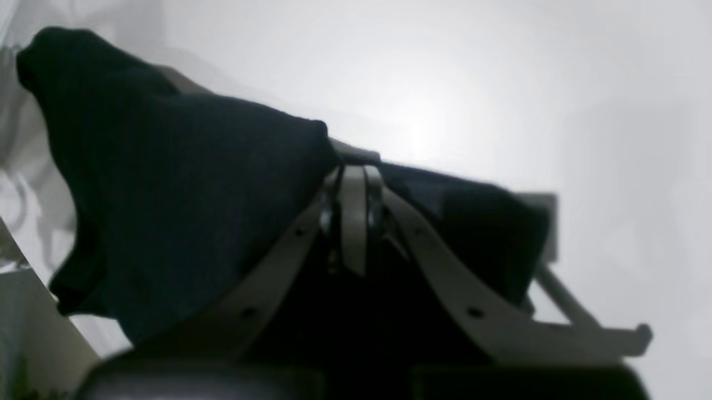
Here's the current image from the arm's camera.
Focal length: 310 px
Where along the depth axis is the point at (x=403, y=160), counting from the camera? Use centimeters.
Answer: 16.0 cm
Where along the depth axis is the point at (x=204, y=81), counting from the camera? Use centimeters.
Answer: 18.9 cm
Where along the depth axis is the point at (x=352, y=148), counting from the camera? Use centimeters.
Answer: 16.6 cm
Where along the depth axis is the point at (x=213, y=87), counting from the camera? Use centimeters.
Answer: 18.8 cm
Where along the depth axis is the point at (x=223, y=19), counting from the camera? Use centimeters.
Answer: 18.1 cm
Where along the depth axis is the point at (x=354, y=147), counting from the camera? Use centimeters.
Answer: 16.6 cm
